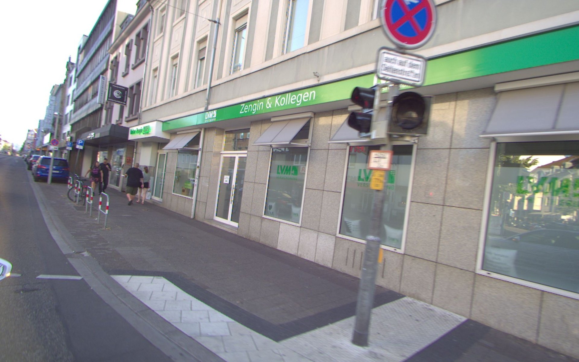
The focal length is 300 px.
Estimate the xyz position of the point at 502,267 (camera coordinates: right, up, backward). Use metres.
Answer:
(2.90, -1.04, -4.09)

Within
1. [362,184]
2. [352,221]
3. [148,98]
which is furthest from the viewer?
[148,98]

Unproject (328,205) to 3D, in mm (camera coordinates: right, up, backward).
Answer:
(804, -335, -6362)

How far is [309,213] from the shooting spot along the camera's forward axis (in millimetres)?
6767

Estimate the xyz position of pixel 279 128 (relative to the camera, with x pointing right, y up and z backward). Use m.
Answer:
(-0.28, 1.45, -7.46)

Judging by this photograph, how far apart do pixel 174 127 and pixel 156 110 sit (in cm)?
437

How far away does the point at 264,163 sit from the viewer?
8.14 m

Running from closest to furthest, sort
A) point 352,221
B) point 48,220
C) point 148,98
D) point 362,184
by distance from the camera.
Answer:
point 362,184 → point 352,221 → point 48,220 → point 148,98

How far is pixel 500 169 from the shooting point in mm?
4173

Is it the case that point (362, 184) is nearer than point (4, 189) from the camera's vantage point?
Yes

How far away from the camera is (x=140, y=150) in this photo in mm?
17014

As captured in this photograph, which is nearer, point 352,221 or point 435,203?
point 435,203

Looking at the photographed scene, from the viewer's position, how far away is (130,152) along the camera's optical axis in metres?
19.2

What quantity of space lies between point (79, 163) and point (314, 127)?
126 feet

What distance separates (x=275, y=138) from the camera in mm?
7068

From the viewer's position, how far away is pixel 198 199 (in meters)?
10.9

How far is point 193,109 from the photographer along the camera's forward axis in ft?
39.6

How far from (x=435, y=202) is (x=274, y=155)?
14.6 feet

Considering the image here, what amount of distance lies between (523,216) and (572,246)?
0.57 m

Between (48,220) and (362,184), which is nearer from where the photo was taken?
(362,184)

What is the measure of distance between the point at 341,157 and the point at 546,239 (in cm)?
351

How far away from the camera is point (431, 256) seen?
4717 millimetres

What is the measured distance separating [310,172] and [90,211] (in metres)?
8.28
